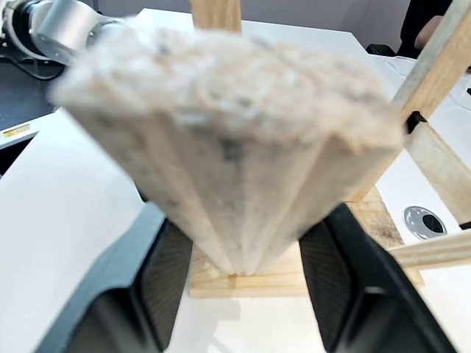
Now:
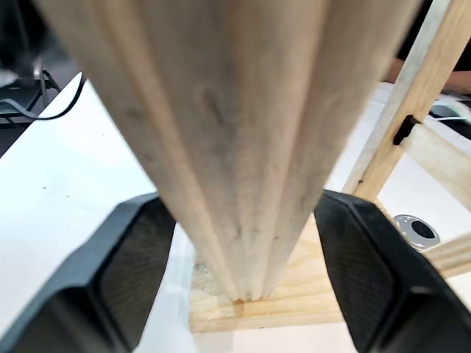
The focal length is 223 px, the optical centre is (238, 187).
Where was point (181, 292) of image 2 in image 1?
hidden
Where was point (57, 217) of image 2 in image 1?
hidden
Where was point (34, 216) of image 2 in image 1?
[90, 149]
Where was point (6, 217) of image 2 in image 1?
[69, 147]
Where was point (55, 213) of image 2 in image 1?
hidden
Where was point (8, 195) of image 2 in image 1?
[70, 129]
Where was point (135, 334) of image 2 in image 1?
on the gripper
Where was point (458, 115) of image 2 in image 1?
out of view
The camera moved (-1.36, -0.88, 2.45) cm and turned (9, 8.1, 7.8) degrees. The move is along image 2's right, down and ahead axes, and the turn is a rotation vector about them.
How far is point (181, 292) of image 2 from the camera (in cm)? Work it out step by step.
In image 1: hidden, so can't triangulate
Estimated depth ≈ 21.1 cm
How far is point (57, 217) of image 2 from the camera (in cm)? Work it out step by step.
In image 1: hidden, so can't triangulate
Estimated depth ≈ 26.4 cm
